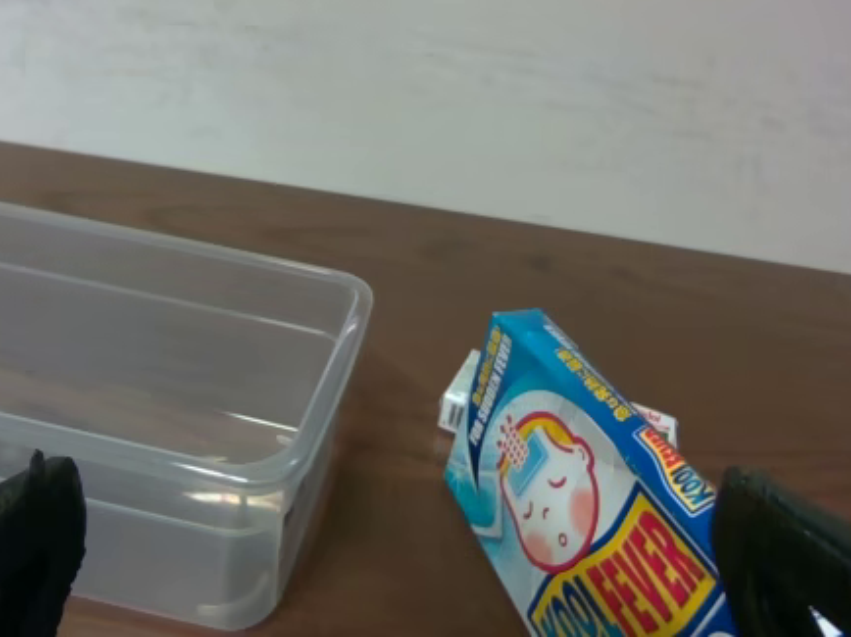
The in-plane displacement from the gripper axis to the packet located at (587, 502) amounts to 6.7 cm to the right and 9.2 cm down.
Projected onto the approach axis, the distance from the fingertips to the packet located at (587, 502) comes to 9.9 cm.
